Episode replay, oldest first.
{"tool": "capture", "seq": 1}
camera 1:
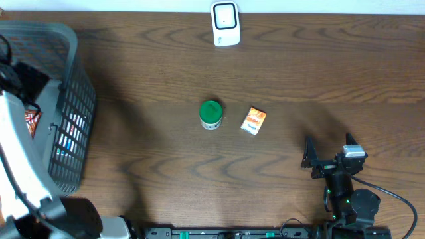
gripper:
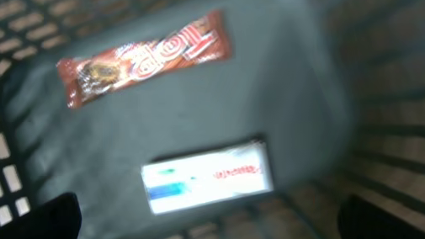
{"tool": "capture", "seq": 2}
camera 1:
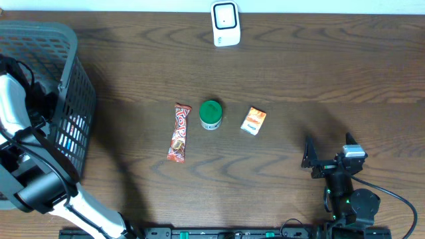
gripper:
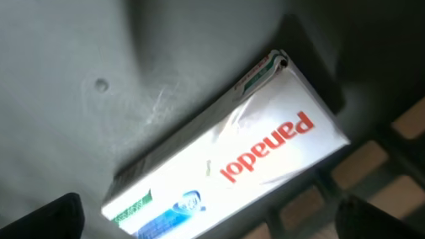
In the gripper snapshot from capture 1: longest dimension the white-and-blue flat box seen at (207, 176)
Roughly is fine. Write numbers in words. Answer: one hundred thirty-three millimetres
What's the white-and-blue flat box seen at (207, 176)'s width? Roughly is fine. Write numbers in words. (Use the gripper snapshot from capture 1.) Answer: fifty-two millimetres
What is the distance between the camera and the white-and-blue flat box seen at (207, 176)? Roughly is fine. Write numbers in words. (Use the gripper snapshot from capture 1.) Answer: two hundred eighty-eight millimetres
